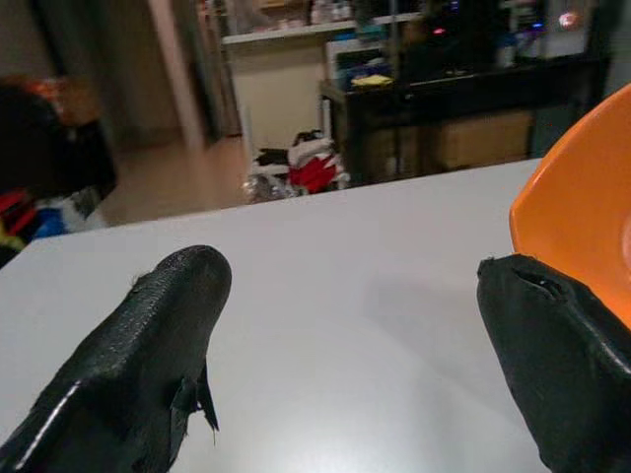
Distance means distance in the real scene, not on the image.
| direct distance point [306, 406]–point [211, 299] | 0.222 m |
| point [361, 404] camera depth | 0.280 m |
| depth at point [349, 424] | 0.267 m |
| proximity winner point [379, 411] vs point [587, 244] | point [587, 244] |
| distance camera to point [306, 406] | 0.283 m |
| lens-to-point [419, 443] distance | 0.250 m |
